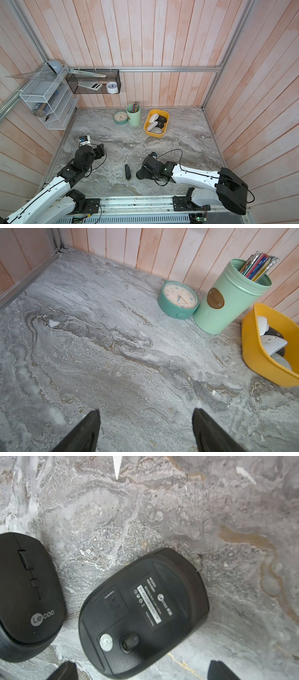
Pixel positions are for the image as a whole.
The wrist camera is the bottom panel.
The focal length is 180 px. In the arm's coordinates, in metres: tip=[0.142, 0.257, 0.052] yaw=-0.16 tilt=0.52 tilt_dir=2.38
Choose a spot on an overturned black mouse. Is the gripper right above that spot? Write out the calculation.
Overturned black mouse: at (143, 612)
Spot straight below the gripper: (153, 657)
Error right in the image ~ -0.008 m
Error up in the image ~ 0.023 m
Image right, in the arm's axes = (cos(yaw), sin(yaw)) = (cos(-0.16), sin(-0.16)) = (0.987, -0.159)
Image up, in the arm's axes = (-sin(yaw), cos(yaw)) = (0.159, 0.987)
Move = error right * image right + error up * image up = -0.008 * (0.987, -0.159) + 0.023 * (0.159, 0.987) = (-0.004, 0.024) m
Target = tip + move = (0.142, 0.257) + (-0.004, 0.024) = (0.138, 0.281) m
Distance to move = sqrt((-0.004)**2 + 0.024**2) = 0.024 m
Lined up (within 0.02 m)? 0.024 >= 0.02, so no
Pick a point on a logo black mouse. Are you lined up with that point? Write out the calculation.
Logo black mouse: at (20, 597)
Spot straight below the gripper: (153, 657)
Error right in the image ~ -0.104 m
Error up in the image ~ 0.022 m
Image right, in the arm's axes = (cos(yaw), sin(yaw)) = (cos(-0.16), sin(-0.16)) = (0.987, -0.159)
Image up, in the arm's axes = (-sin(yaw), cos(yaw)) = (0.159, 0.987)
Move = error right * image right + error up * image up = -0.104 * (0.987, -0.159) + 0.022 * (0.159, 0.987) = (-0.099, 0.038) m
Target = tip + move = (0.142, 0.257) + (-0.099, 0.038) = (0.043, 0.295) m
Distance to move = sqrt((-0.099)**2 + 0.038**2) = 0.106 m
Lined up (within 0.02 m)? 0.106 >= 0.02, so no
